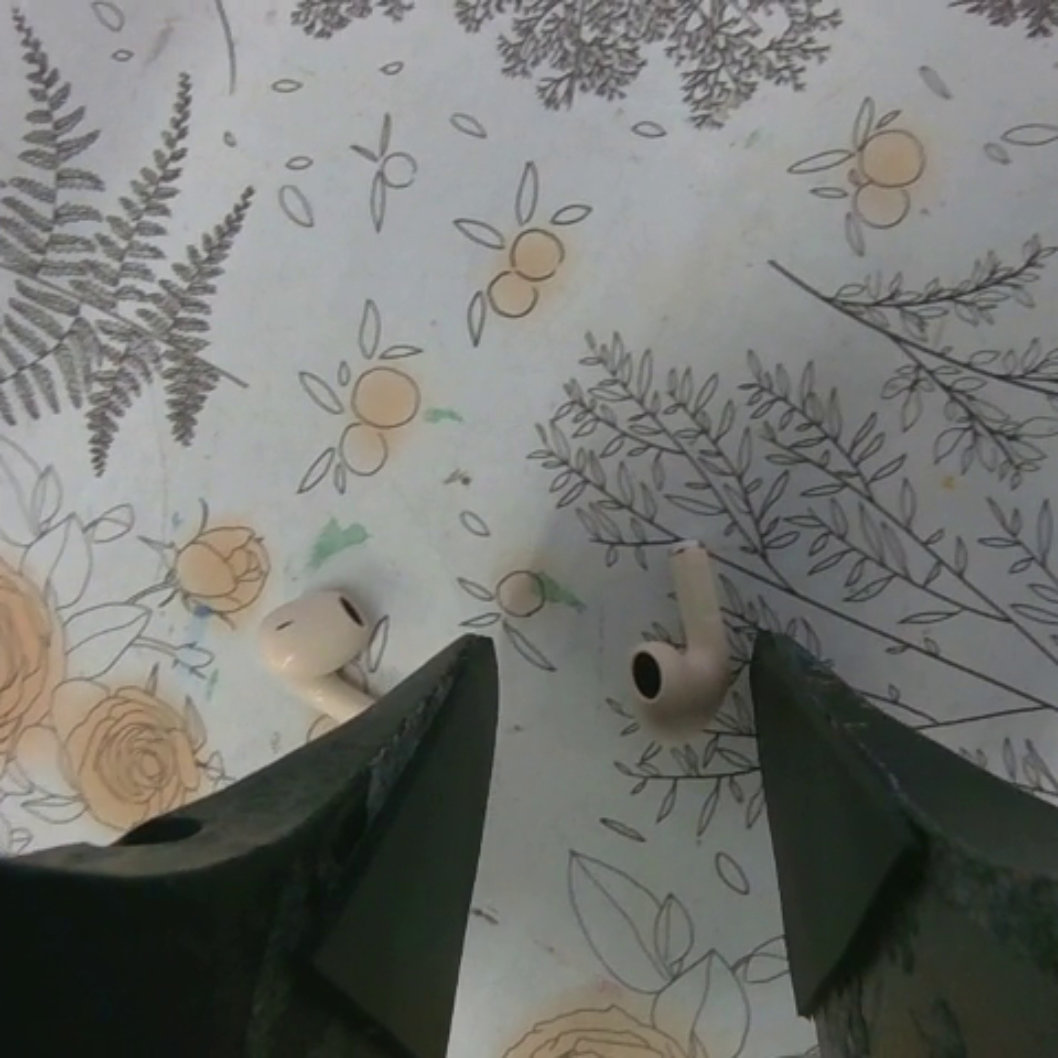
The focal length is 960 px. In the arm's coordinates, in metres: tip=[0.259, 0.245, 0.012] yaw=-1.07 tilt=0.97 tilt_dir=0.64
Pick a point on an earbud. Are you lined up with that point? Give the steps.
Earbud: at (311, 638)
Going straight down, the gripper lands at: (631, 655)
Offset right in the picture: about -0.053 m
Offset up in the picture: about 0.003 m
Picture right, in the arm's axes = (cos(yaw), sin(yaw)) = (cos(-1.07), sin(-1.07)) = (0.480, -0.877)
Picture up, in the arm's axes = (-sin(yaw), cos(yaw)) = (0.877, 0.480)
Move = offset right * picture right + offset up * picture up = -0.053 * (0.480, -0.877) + 0.003 * (0.877, 0.480) = (-0.023, 0.048) m
New position = tip + move = (0.259, 0.245) + (-0.023, 0.048) = (0.236, 0.293) m
Length of the move = sqrt((-0.023)^2 + 0.048^2) = 0.053 m
Lined up (within 0.02 m)? 0.053 >= 0.02, so no
